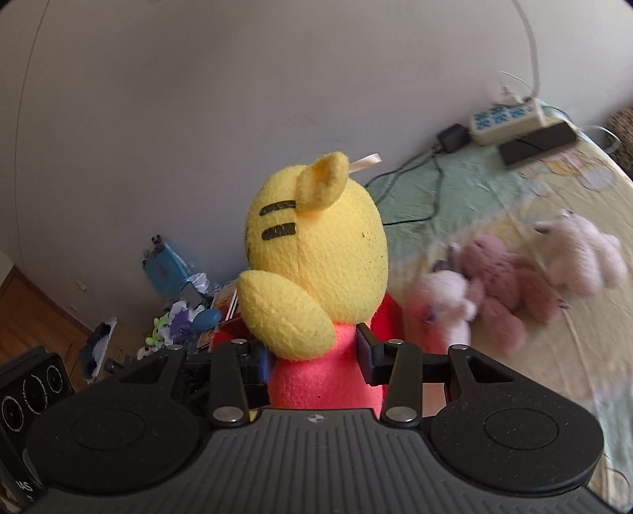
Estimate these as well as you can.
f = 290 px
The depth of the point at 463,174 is 51.1 centimetres.
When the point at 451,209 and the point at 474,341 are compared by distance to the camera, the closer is the point at 474,341.
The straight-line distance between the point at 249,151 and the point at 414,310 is 58.5 centimetres.
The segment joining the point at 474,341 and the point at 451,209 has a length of 25.6 centimetres.
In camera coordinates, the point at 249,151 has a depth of 71.8 centimetres.
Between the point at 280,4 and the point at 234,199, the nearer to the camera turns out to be the point at 280,4.
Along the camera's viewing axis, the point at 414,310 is 34.3 centimetres out.
